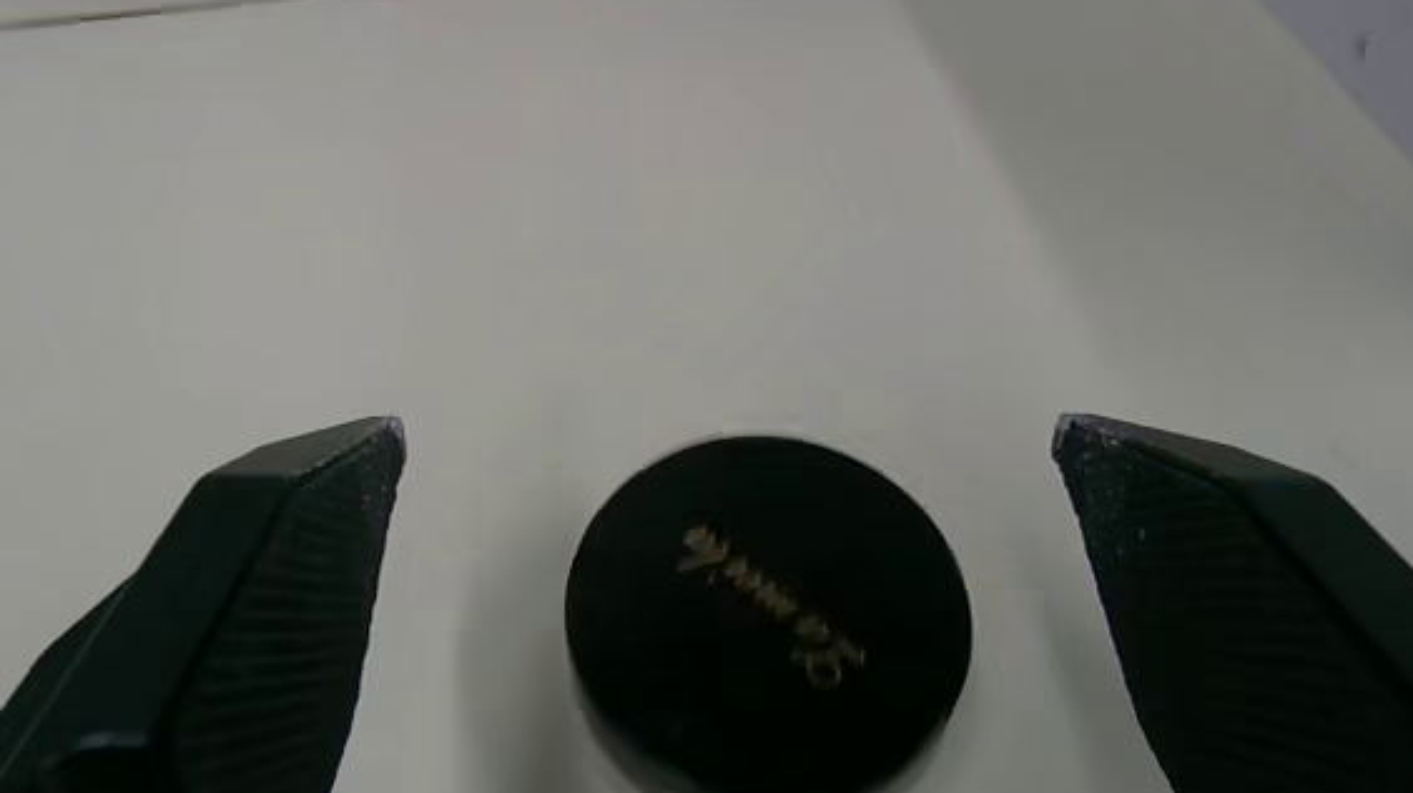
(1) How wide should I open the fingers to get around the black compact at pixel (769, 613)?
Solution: 4.8 centimeters
